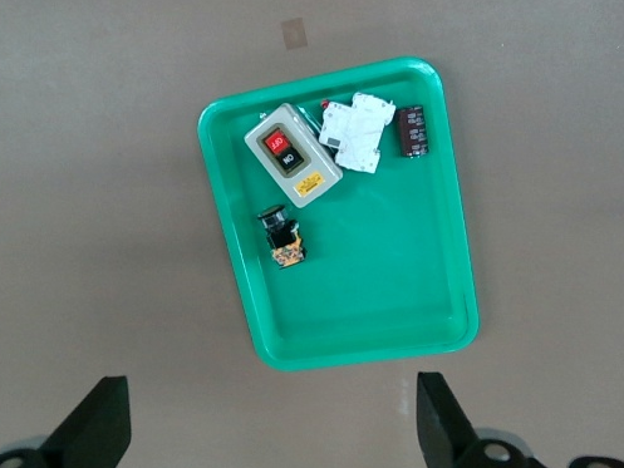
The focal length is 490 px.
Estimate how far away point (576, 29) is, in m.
0.478
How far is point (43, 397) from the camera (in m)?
0.691
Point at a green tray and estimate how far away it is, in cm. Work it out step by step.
Location: (427, 305)
Endpoints: (314, 77), (365, 362)
Size in pixels = √((365 − 314)² + (362 − 77)²) = 290 px
Physical size ≈ 33.1 cm
Distance = focal length × physical size ÷ size in pixels = 490 × 33.1 ÷ 290 = 55.9 cm
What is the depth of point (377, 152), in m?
0.507
